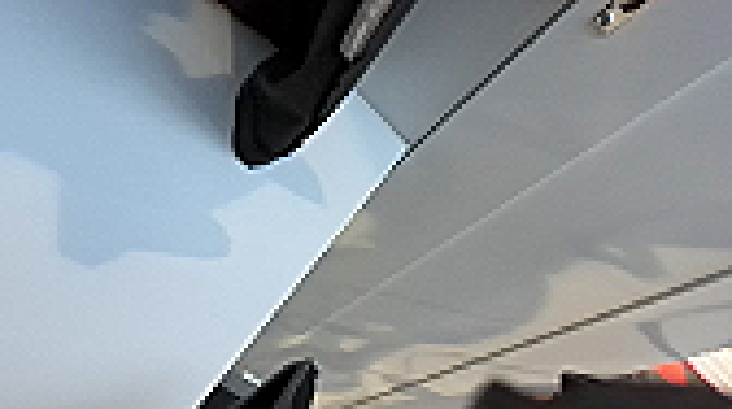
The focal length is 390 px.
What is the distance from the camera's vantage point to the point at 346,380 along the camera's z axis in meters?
0.714

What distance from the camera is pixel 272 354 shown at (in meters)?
0.735

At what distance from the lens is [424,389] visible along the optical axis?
65.3 centimetres

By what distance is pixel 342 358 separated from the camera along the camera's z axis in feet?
2.196
